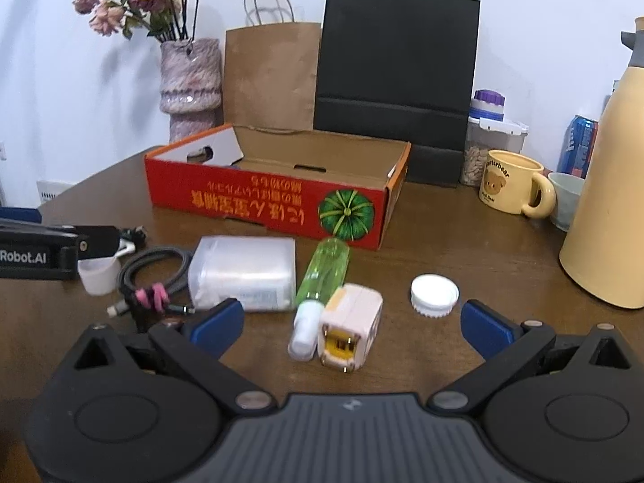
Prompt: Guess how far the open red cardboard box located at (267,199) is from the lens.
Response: 362 millimetres

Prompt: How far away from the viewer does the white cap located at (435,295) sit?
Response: 272 millimetres

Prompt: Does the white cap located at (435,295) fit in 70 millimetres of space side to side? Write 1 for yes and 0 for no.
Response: 1

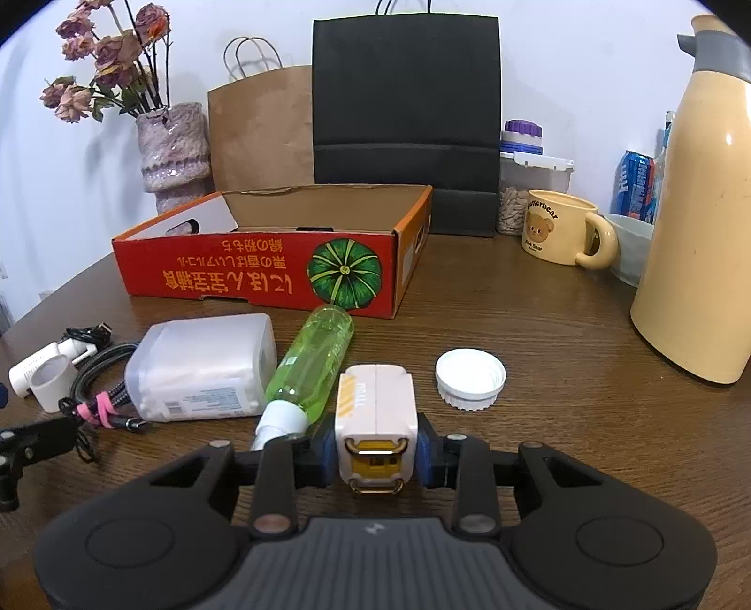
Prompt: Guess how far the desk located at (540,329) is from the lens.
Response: 265 millimetres

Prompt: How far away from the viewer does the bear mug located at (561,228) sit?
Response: 362 millimetres

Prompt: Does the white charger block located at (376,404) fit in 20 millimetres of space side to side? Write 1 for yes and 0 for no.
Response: 0

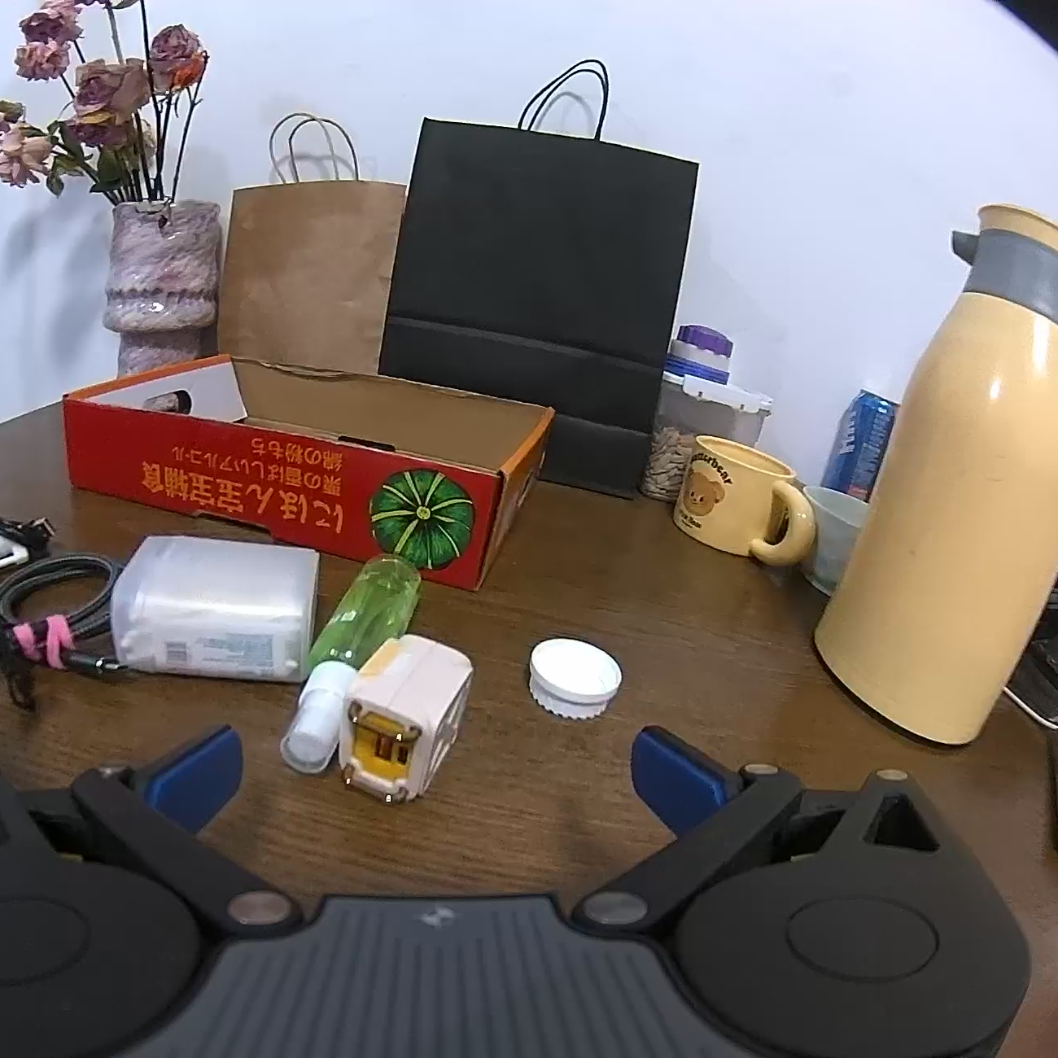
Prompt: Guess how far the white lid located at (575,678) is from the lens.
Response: 260 millimetres

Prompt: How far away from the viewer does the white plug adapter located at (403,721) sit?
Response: 190 millimetres

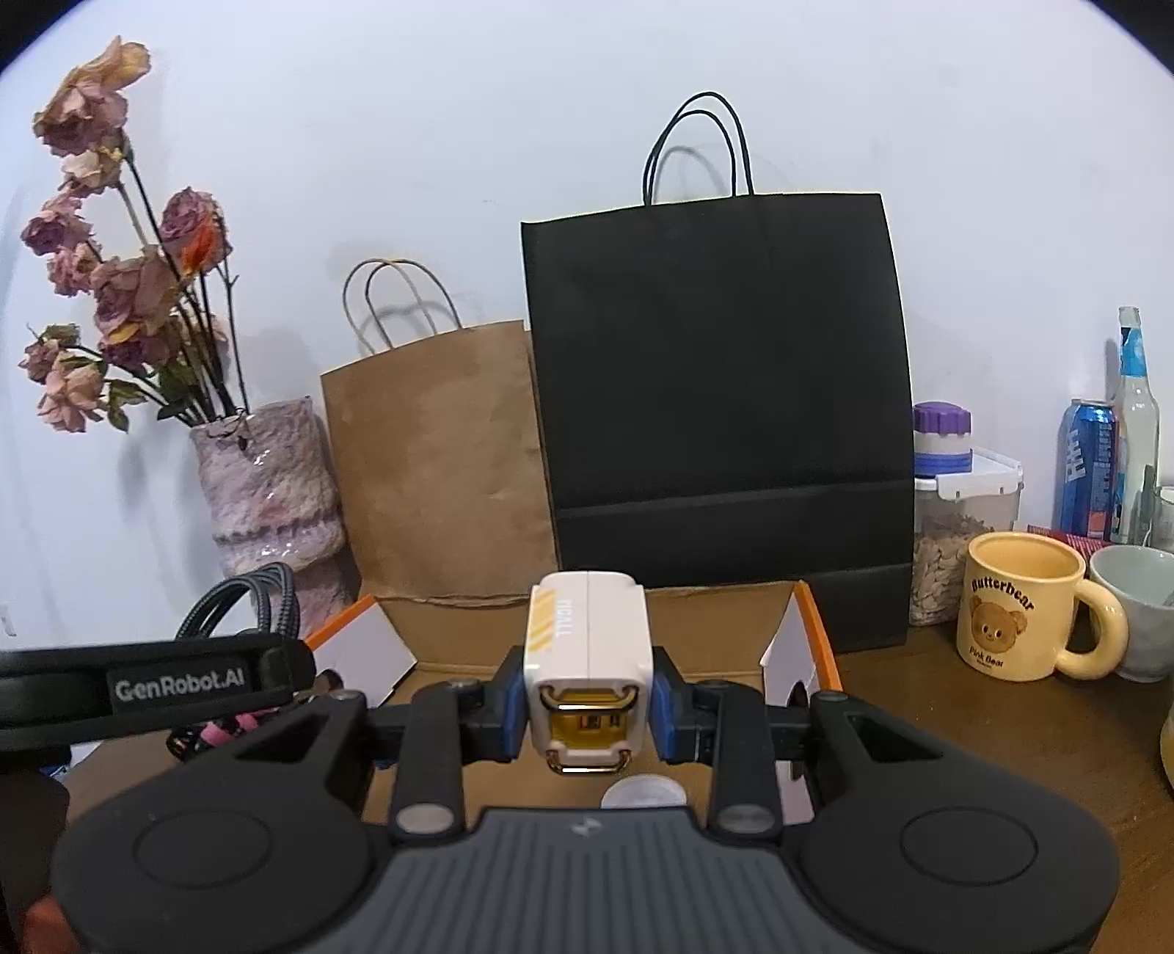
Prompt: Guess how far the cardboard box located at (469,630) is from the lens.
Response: 414 millimetres

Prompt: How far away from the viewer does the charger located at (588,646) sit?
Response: 128 millimetres

